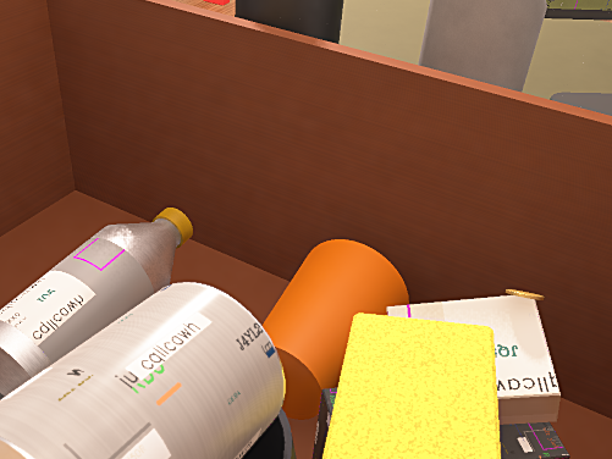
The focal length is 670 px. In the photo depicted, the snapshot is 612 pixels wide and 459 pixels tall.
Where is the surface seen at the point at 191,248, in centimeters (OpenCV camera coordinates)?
(-10.7, 1.8, 62.4)

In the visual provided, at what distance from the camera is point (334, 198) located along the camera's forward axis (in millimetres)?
526

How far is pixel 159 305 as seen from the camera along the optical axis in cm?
25.7

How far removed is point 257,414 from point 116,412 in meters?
0.063

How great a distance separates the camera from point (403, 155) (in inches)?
18.80

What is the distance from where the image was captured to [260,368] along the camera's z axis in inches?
10.06

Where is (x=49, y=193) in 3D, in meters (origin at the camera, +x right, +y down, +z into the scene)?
(-0.253, -0.036, 0.654)

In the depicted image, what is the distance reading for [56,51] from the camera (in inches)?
23.50

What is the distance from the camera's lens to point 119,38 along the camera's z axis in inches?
21.76

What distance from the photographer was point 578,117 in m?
0.408

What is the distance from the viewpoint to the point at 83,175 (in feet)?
2.187
